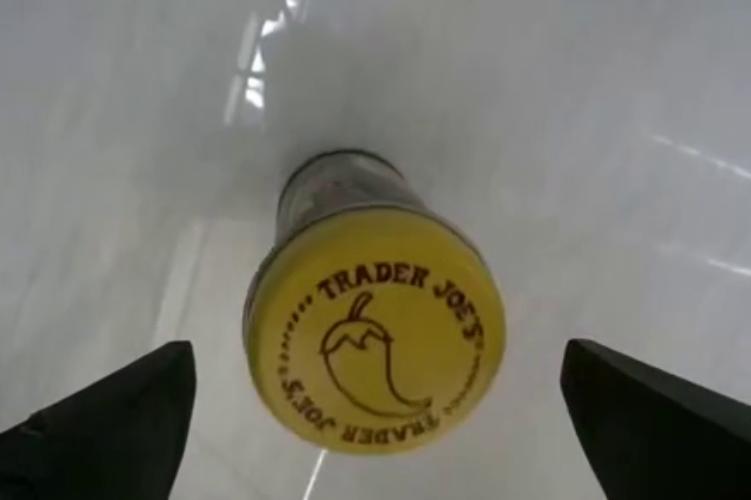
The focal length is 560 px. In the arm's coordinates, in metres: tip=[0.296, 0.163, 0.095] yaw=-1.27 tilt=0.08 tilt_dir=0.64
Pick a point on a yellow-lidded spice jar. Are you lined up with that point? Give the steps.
Yellow-lidded spice jar: at (373, 351)
Going straight down, the gripper lands at: (393, 371)
Error right in the image ≈ -0.005 m
Error up in the image ≈ 0.009 m
Image right, in the arm's axes = (cos(yaw), sin(yaw)) = (cos(-1.27), sin(-1.27)) = (0.296, -0.955)
Image up, in the arm's axes = (-sin(yaw), cos(yaw)) = (0.955, 0.296)
Move = error right · image right + error up · image up = -0.005 · (0.296, -0.955) + 0.009 · (0.955, 0.296) = (0.007, 0.007) m
Goal = tip + move = (0.296, 0.163) + (0.007, 0.007) = (0.303, 0.170) m
Length of the move = √(0.007² + 0.007²) = 0.010 m
Lined up (within 0.02 m)? 0.010 < 0.02, so yes
